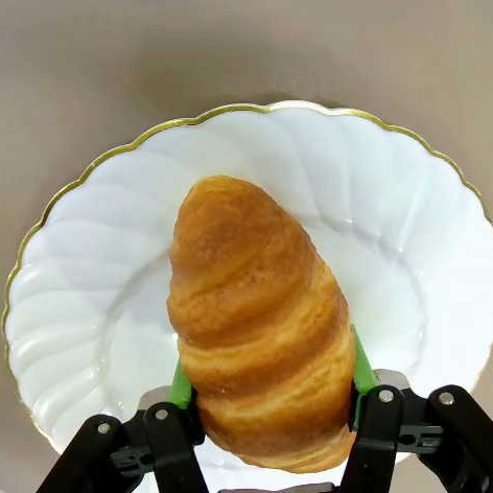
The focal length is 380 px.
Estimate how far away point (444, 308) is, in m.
0.151
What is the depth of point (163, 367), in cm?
15.4
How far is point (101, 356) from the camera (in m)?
0.145
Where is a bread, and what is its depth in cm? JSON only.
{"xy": [255, 326], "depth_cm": 10.5}
